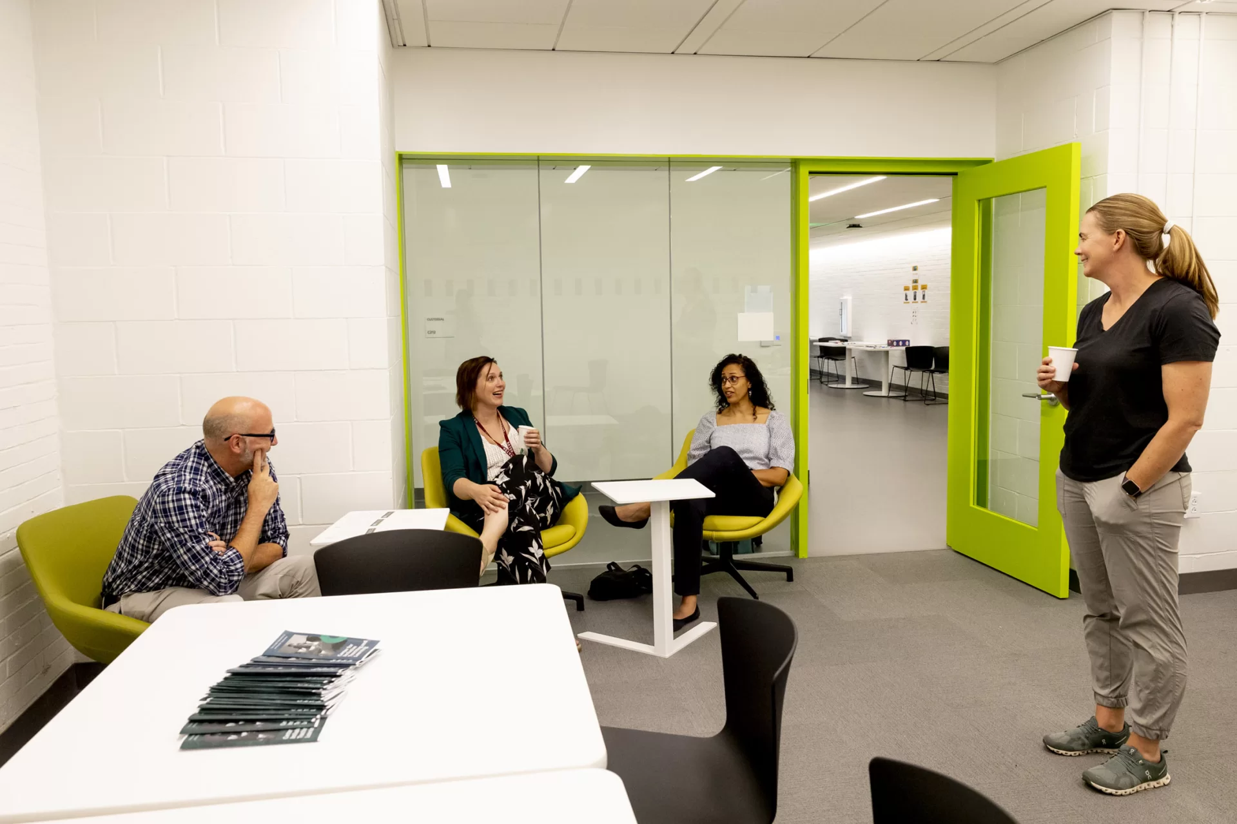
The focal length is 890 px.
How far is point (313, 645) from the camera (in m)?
1.904
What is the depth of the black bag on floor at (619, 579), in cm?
458.6
